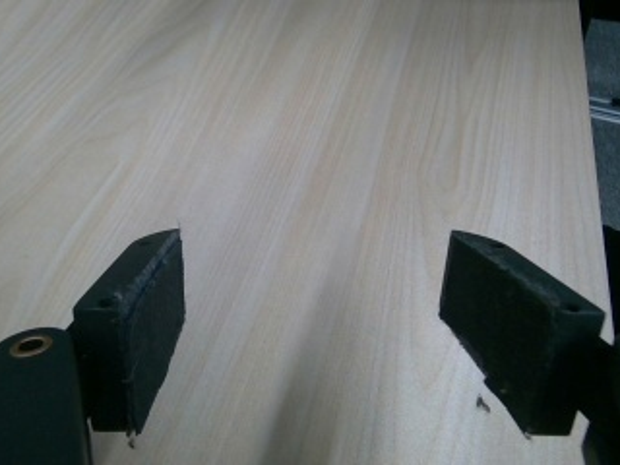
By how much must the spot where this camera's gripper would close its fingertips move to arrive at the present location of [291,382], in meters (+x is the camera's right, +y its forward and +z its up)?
(-0.008, 0.041, -0.048)

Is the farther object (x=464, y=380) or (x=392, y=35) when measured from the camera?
(x=392, y=35)

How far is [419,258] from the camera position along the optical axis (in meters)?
0.188

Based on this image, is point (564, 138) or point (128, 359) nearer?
point (128, 359)

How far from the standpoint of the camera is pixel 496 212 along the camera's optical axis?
205mm

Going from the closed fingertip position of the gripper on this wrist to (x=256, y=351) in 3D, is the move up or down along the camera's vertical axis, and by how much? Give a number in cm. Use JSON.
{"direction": "down", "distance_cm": 3.8}

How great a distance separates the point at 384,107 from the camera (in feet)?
0.786

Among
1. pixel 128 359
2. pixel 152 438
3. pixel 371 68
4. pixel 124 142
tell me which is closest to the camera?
pixel 128 359

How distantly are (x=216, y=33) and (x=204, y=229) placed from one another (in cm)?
15.1

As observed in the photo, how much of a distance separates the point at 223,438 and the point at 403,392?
0.067 metres

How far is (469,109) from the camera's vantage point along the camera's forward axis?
0.798 feet

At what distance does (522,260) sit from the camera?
0.293 feet

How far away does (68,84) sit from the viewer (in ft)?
0.766

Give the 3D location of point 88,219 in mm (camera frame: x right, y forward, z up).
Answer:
(-102, 185, 6)

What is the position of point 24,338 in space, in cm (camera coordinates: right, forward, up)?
(-4.6, 6.4, -1.7)

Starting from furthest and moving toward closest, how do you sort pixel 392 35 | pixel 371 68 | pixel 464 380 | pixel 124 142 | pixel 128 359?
pixel 392 35, pixel 371 68, pixel 124 142, pixel 464 380, pixel 128 359

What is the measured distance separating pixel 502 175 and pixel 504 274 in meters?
0.149

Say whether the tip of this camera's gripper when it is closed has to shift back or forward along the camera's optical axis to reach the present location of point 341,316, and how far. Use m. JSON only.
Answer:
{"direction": "forward", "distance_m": 0.056}

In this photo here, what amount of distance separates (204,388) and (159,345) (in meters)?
0.078

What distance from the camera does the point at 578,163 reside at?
0.741ft

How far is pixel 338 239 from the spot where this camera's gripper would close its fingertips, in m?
0.077

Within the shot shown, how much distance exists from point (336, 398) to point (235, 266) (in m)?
0.067

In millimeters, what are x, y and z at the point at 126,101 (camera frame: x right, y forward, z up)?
(-103, 229, 74)

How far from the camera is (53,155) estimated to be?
0.204 meters

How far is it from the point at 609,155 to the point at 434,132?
1236mm

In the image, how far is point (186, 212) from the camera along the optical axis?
192 mm

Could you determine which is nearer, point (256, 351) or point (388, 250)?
point (256, 351)
